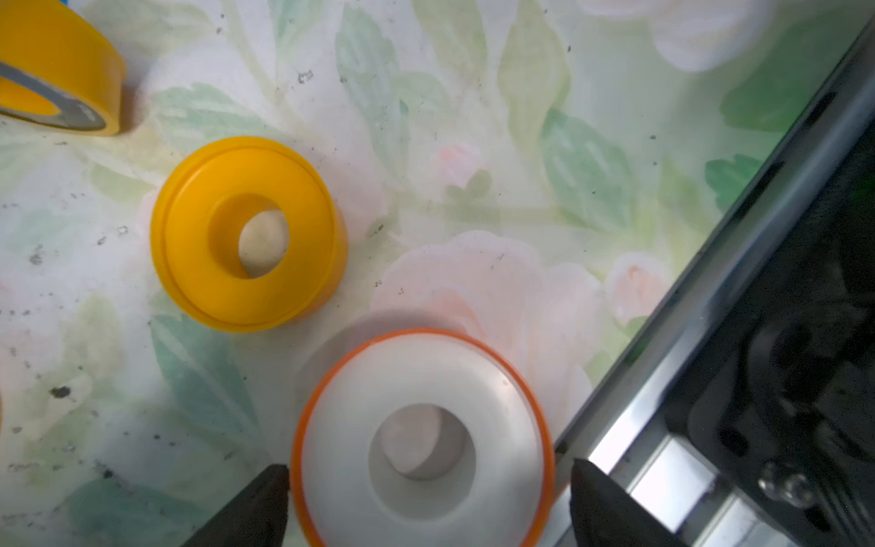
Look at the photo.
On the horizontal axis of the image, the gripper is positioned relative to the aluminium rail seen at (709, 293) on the left.
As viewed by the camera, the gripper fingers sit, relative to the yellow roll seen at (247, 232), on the right.
